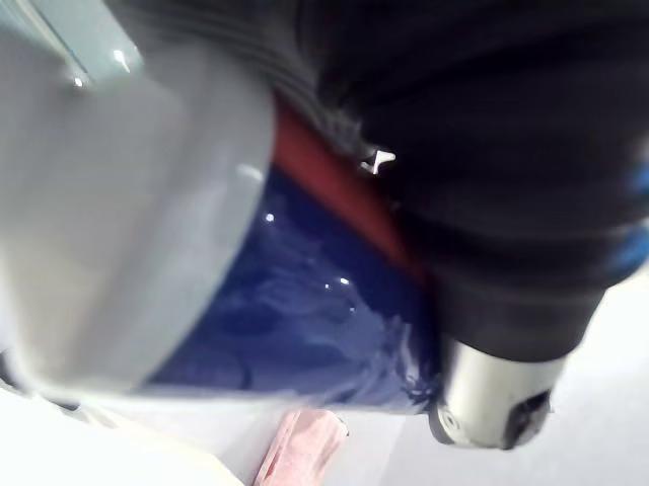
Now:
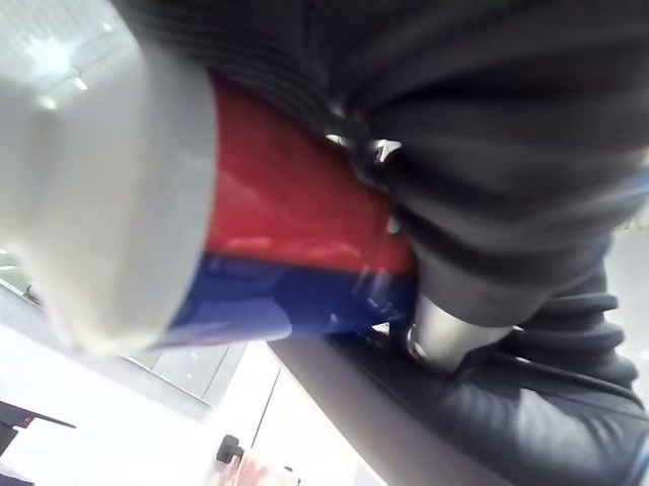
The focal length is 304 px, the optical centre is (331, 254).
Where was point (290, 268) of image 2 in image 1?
moved
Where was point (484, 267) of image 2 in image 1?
on the gripper
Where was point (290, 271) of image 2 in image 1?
moved
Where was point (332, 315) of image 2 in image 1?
moved
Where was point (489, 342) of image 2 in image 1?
on the gripper
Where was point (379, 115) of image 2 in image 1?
on the gripper
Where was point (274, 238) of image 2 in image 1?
moved
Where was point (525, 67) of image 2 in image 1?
on the gripper
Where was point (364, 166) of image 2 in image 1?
moved
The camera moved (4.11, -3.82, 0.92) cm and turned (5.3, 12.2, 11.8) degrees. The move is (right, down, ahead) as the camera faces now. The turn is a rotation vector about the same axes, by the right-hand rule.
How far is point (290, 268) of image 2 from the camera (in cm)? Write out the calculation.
Same point in image 1: it moved, so can't triangulate
Depth by eye ≈ 6.4 cm
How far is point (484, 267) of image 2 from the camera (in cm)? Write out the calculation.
Same point in image 1: it moves with the camera, so can't triangulate
Depth by eye ≈ 6.1 cm
